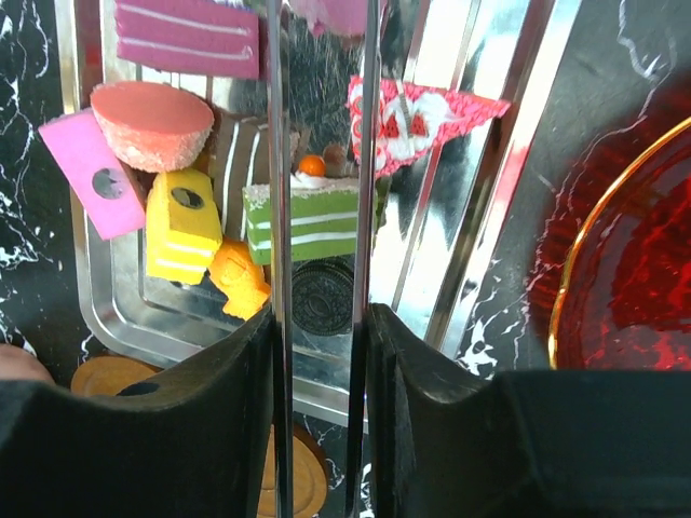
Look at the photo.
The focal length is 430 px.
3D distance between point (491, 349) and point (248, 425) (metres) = 0.199
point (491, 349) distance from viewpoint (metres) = 0.256
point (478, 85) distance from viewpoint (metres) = 0.205
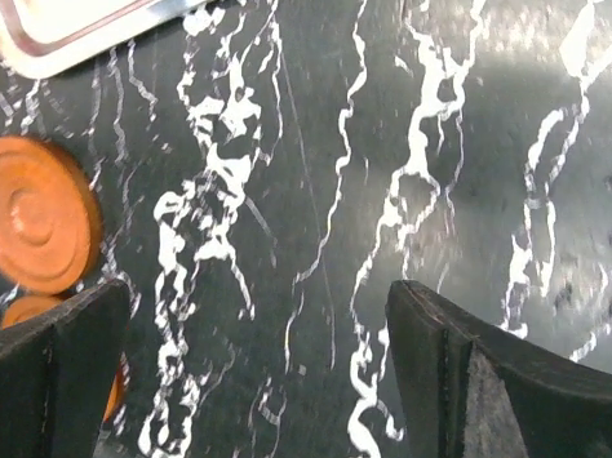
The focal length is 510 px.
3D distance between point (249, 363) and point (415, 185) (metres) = 0.152
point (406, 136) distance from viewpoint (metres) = 0.248
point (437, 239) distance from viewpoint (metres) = 0.257
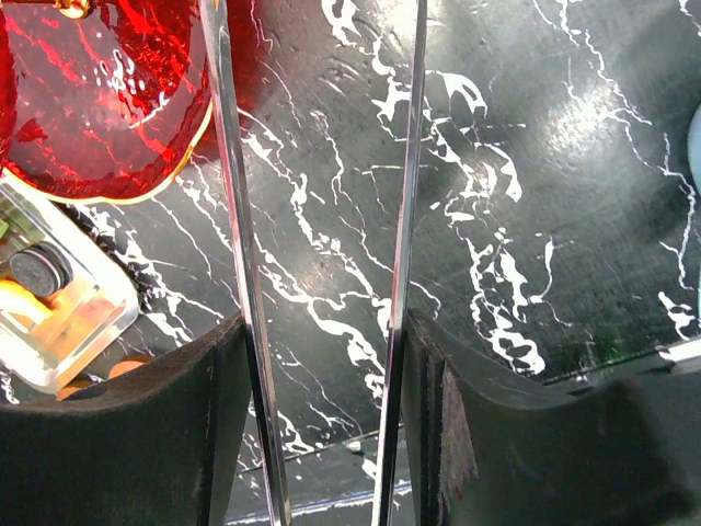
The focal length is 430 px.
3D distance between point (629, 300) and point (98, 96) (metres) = 0.359
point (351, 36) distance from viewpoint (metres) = 0.224
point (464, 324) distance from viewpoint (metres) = 0.290
